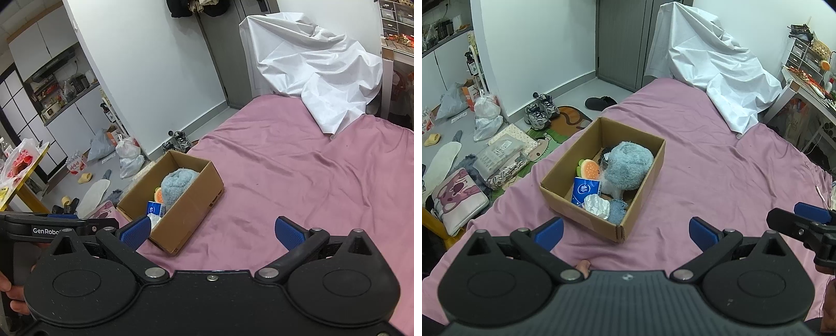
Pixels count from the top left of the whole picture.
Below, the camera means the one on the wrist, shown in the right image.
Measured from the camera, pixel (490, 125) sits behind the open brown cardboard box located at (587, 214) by 73.8 cm.
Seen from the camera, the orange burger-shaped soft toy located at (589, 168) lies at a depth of 37.1 cm.
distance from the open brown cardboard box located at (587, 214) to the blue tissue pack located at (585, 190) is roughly 7.9 cm
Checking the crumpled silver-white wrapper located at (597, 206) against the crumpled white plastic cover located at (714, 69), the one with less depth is the crumpled silver-white wrapper.
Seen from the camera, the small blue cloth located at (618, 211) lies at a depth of 32.3 cm.
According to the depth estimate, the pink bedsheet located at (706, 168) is 42.9 cm from the camera.
